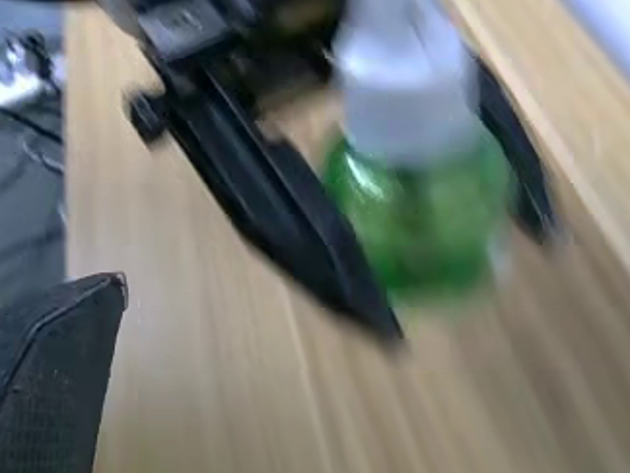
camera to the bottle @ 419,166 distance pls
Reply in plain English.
Relative to the camera, the bottle @ 419,166 sits at a depth of 15.9 centimetres.
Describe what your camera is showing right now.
A black gripper is around a green bottle with a white top, above a light wood-grain surface. The image is blurred, and another black object pokes in at the lower left. Some dark cables and other clutter are visible past the surface's left edge.
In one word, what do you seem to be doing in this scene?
Grasping
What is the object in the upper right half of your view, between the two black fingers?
It's a rounded, translucent green bottle with a white top.
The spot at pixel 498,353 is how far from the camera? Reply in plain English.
The distance between the lens and the spot at pixel 498,353 is 31.9 centimetres.
